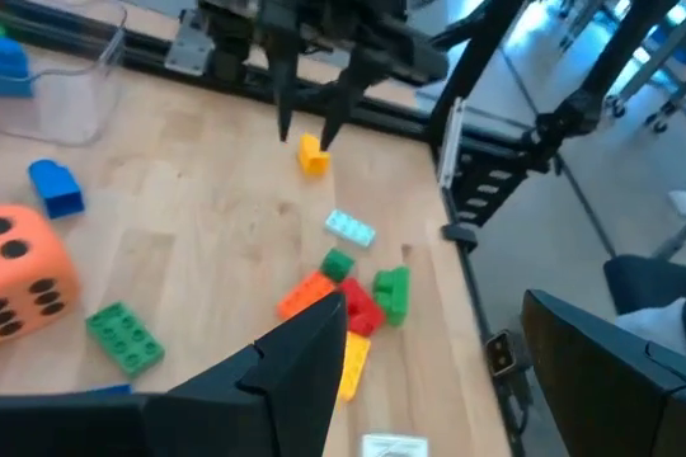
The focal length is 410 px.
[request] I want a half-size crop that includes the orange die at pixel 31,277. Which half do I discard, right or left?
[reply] Right
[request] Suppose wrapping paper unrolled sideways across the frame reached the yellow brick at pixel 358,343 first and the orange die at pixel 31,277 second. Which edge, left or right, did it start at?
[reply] Right
